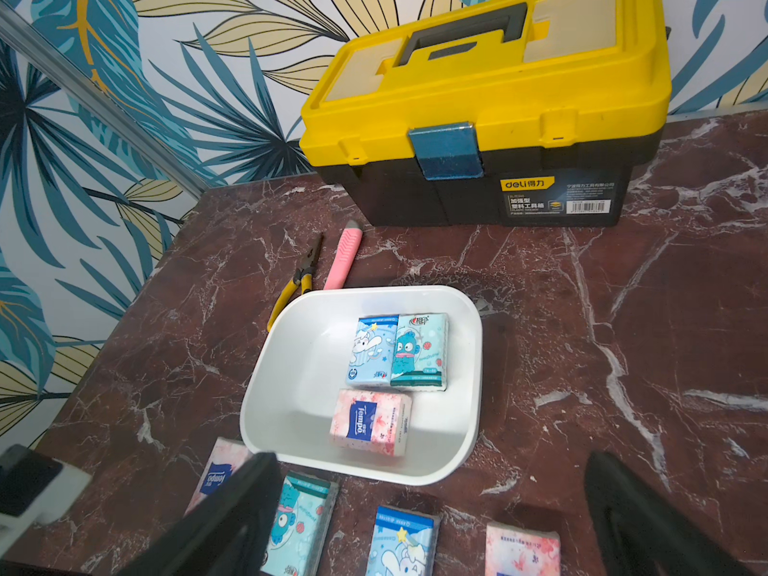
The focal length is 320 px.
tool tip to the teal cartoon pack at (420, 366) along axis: 19 cm
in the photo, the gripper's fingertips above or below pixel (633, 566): above
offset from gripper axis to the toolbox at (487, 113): right: 5 cm and up: 9 cm
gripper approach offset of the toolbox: 25 cm
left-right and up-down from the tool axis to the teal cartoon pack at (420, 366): left: 1 cm and down: 13 cm
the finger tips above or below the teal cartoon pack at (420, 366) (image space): below
